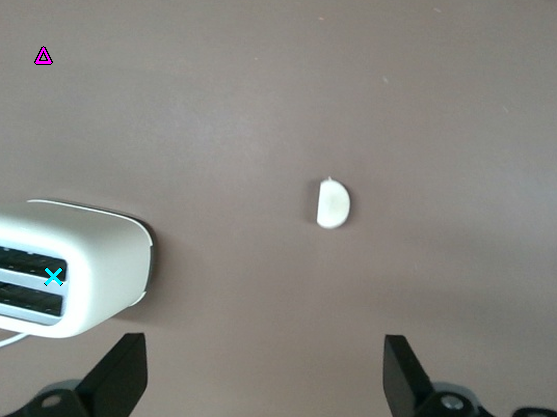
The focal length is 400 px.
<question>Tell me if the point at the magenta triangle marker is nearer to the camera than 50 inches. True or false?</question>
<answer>True</answer>
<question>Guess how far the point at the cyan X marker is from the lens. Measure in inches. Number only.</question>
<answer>18.5</answer>
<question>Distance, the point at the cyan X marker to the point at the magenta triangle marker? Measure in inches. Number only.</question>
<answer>13.7</answer>
